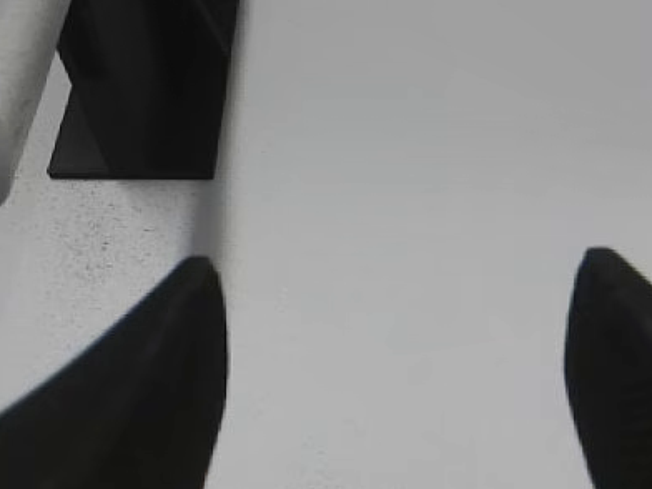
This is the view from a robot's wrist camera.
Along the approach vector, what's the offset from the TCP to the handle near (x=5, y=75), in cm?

13.5 cm or so.

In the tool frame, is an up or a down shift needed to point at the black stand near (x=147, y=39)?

Shift down.

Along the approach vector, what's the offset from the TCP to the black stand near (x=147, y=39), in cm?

27.4 cm or so.

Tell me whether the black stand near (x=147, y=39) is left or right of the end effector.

Left, I think.

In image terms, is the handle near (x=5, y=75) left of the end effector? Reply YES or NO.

YES.

